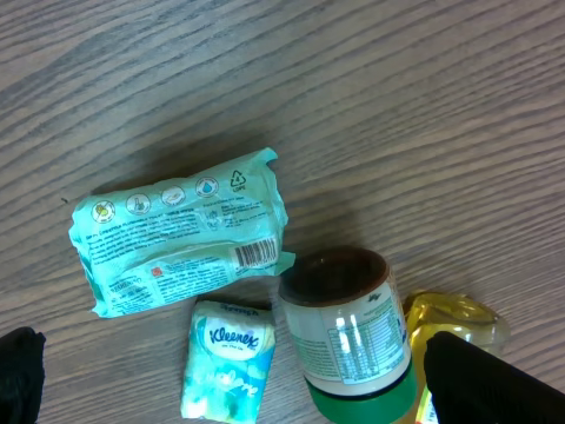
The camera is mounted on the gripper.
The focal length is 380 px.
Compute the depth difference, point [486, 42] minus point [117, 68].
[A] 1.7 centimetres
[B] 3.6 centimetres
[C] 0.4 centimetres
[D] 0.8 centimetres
B
